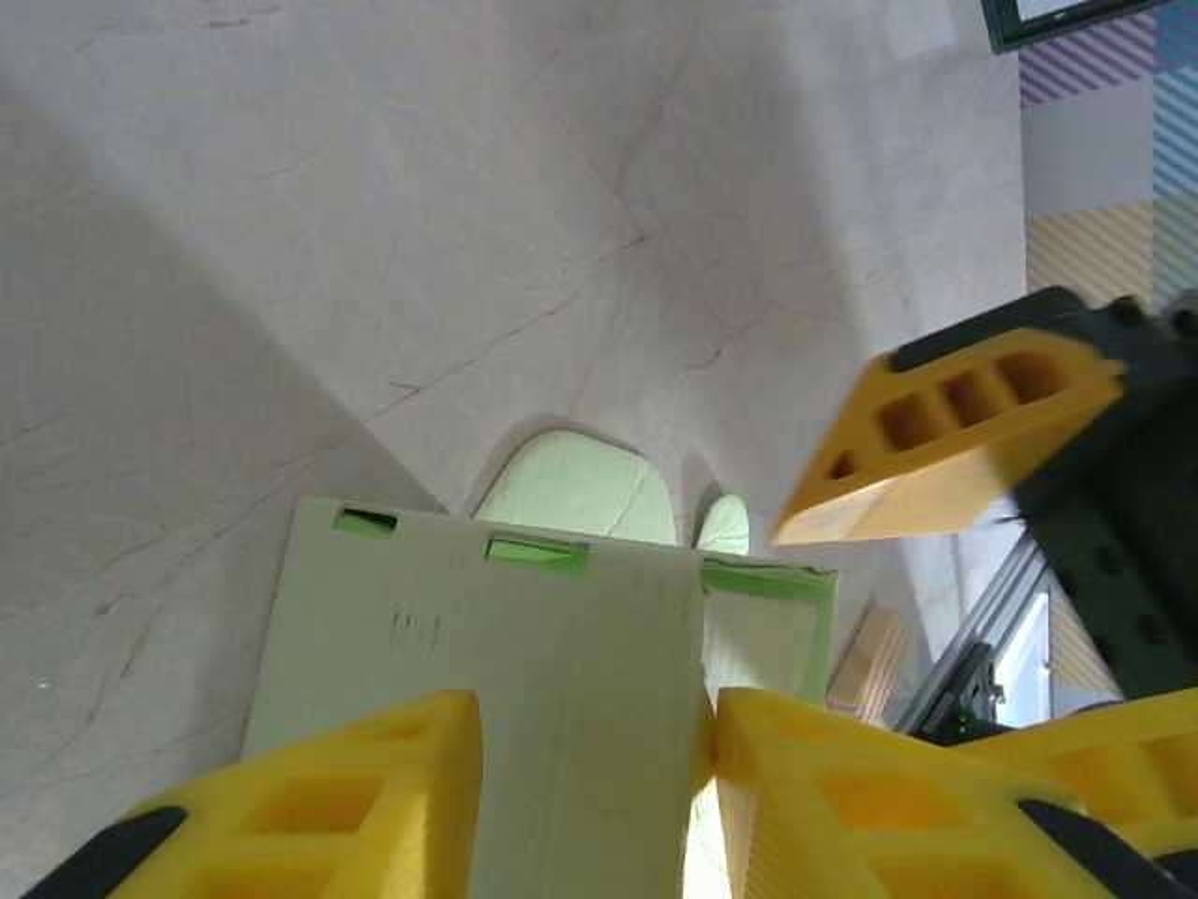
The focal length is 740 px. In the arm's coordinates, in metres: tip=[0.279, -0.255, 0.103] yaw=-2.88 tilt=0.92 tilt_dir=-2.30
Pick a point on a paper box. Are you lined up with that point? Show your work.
Paper box: pixel (562, 656)
Where the gripper would land if it went straight down: (594, 730)
Error right in the image ≈ 0.002 m
Error up in the image ≈ 0.008 m
Image right, in the arm's axes = (cos(yaw), sin(yaw)) = (cos(-2.88), sin(-2.88)) = (-0.966, -0.259)
Image up, in the arm's axes = (-sin(yaw), cos(yaw)) = (0.259, -0.966)
Move = error right · image right + error up · image up = 0.002 · (-0.966, -0.259) + 0.008 · (0.259, -0.966) = (0.000, -0.008) m
New position = tip + move = (0.279, -0.255) + (0.000, -0.008) = (0.279, -0.263) m
Distance to move = √(0.000² + (-0.008)²) = 0.008 m
Lined up (within 0.02 m)? 0.008 < 0.02, so yes
